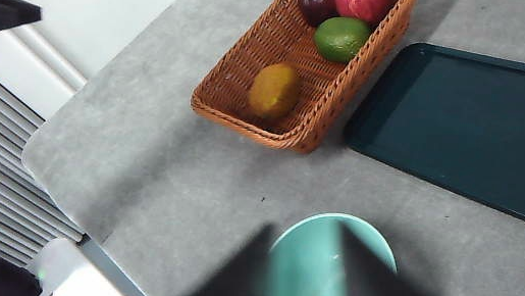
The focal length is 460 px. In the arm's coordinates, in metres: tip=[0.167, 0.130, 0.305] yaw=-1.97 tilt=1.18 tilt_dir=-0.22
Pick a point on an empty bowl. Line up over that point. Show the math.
Empty bowl: pixel (372, 239)
Spot straight below the gripper: below the image
Error right in the image ≈ -0.041 m
Error up in the image ≈ 0.136 m
Image right, in the arm's axes = (cos(yaw), sin(yaw)) = (cos(-1.97), sin(-1.97)) = (-0.389, -0.921)
Image up, in the arm's axes = (-sin(yaw), cos(yaw)) = (0.921, -0.389)
Move = error right · image right + error up · image up = -0.041 · (-0.389, -0.921) + 0.136 · (0.921, -0.389) = (0.141, -0.015) m
Goal = tip + move = (0.167, 0.130) + (0.141, -0.015) = (0.308, 0.115) m
Length of the move = √(0.141² + (-0.015)²) = 0.142 m
Already lined up (within 0.02 m)? 0.142 ≥ 0.02, so no
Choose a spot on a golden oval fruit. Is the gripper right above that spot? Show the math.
Golden oval fruit: pixel (272, 89)
Spot straight below the gripper: below the image
Error right in the image ≈ -0.131 m
Error up in the image ≈ 0.337 m
Image right, in the arm's axes = (cos(yaw), sin(yaw)) = (cos(-1.97), sin(-1.97)) = (-0.389, -0.921)
Image up, in the arm's axes = (-sin(yaw), cos(yaw)) = (0.921, -0.389)
Move = error right · image right + error up · image up = -0.131 · (-0.389, -0.921) + 0.337 · (0.921, -0.389) = (0.361, -0.010) m
Goal = tip + move = (0.167, 0.130) + (0.361, -0.010) = (0.528, 0.120) m
Length of the move = √(0.361² + (-0.010)²) = 0.361 m
Lined up (within 0.02 m)? 0.361 ≥ 0.02, so no
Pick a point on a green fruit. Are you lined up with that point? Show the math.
Green fruit: pixel (339, 39)
Spot straight below the gripper: below the image
Error right in the image ≈ -0.044 m
Error up in the image ≈ 0.383 m
Image right, in the arm's axes = (cos(yaw), sin(yaw)) = (cos(-1.97), sin(-1.97)) = (-0.389, -0.921)
Image up, in the arm's axes = (-sin(yaw), cos(yaw)) = (0.921, -0.389)
Move = error right · image right + error up · image up = -0.044 · (-0.389, -0.921) + 0.383 · (0.921, -0.389) = (0.370, -0.108) m
Goal = tip + move = (0.167, 0.130) + (0.370, -0.108) = (0.537, 0.022) m
Length of the move = √(0.370² + (-0.108)²) = 0.385 m
Lined up (within 0.02 m)? 0.385 ≥ 0.02, so no
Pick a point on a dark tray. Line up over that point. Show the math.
Dark tray: pixel (501, 132)
Spot straight below the gripper: below the image
Error right in the image ≈ 0.089 m
Error up in the image ≈ 0.240 m
Image right, in the arm's axes = (cos(yaw), sin(yaw)) = (cos(-1.97), sin(-1.97)) = (-0.389, -0.921)
Image up, in the arm's axes = (-sin(yaw), cos(yaw)) = (0.921, -0.389)
Move = error right · image right + error up · image up = 0.089 · (-0.389, -0.921) + 0.240 · (0.921, -0.389) = (0.186, -0.175) m
Goal = tip + move = (0.167, 0.130) + (0.186, -0.175) = (0.353, -0.045) m
Length of the move = √(0.186² + (-0.175)²) = 0.255 m
Already lined up (within 0.02 m)? 0.255 ≥ 0.02, so no
